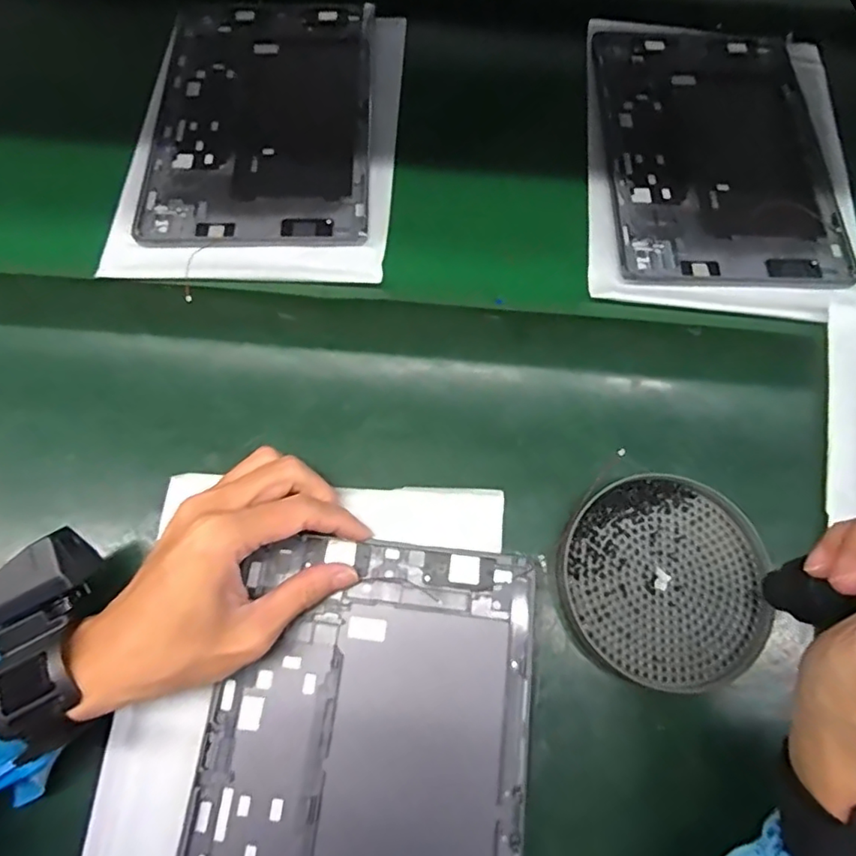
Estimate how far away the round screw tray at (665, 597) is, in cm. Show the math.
Edges: (665, 475), (665, 693)
Real size ≈ 12.2 cm
Apparent size = 693 − 475 = 218 px
Focal length ≈ 570 px
Depth = focal length × real size ÷ apparent size = 570 × 12.2 ÷ 218 = 31.9 cm
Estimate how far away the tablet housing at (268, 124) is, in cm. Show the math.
Edges: (153, 125), (369, 124)
Real size ≈ 17.2 cm
Apparent size = √((369 − 153)² + (125 − 124)²) = 216 px
Depth = focal length × real size ÷ apparent size = 570 × 17.2 ÷ 216 = 45.4 cm
